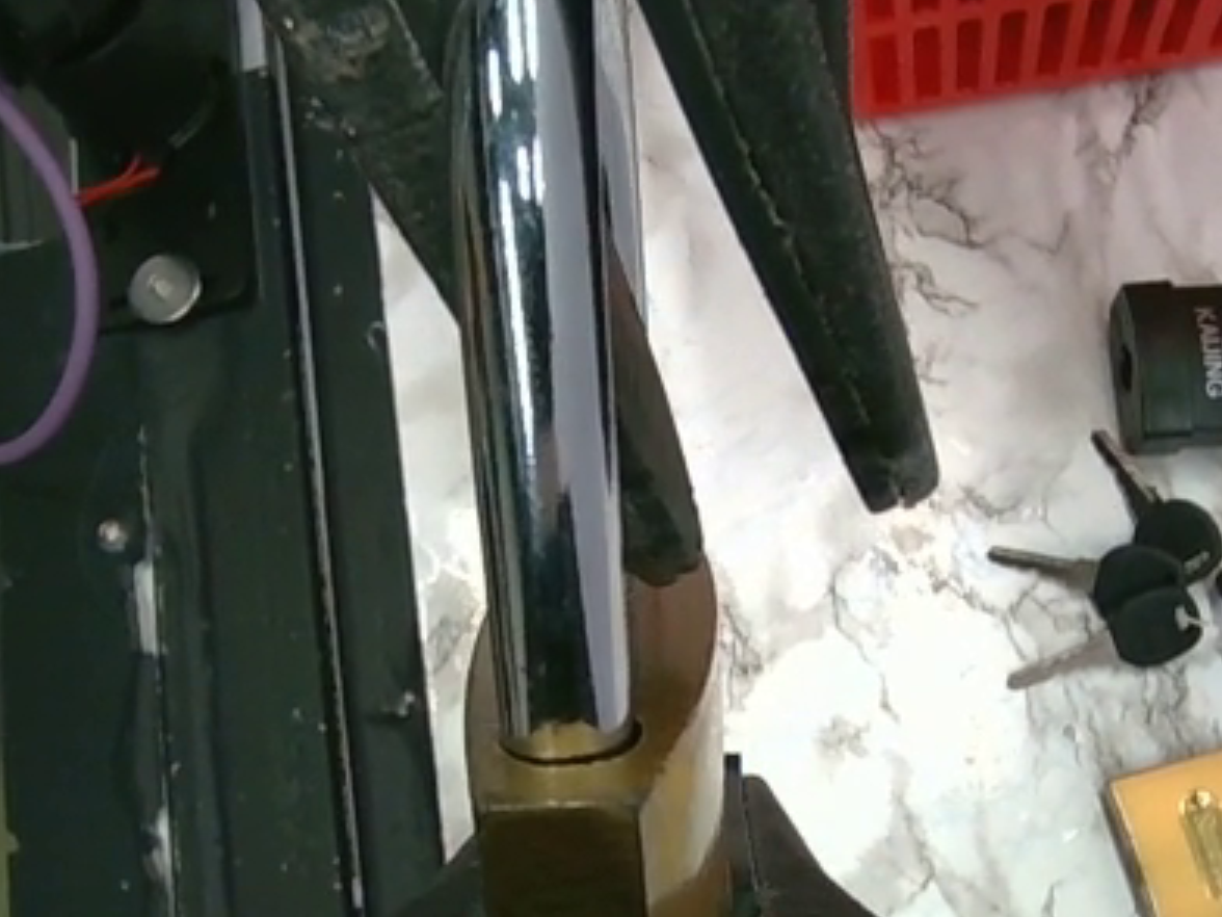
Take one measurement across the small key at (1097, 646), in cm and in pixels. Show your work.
Real size ≈ 6.2 cm
Opposite edges: (1011, 675), (1197, 613)
Size in pixels = √((1197 - 1011)² + (675 - 613)²) = 196 px
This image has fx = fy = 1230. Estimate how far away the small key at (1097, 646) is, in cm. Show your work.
Depth = focal length · real size / size in pixels = 1230 · 6.2 / 196 = 38.9 cm
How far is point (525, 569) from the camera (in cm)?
6.6
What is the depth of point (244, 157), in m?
0.49
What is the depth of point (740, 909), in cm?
10.6
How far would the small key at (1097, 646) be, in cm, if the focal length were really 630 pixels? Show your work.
Depth = focal length · real size / size in pixels = 630 · 6.2 / 196 = 19.9 cm
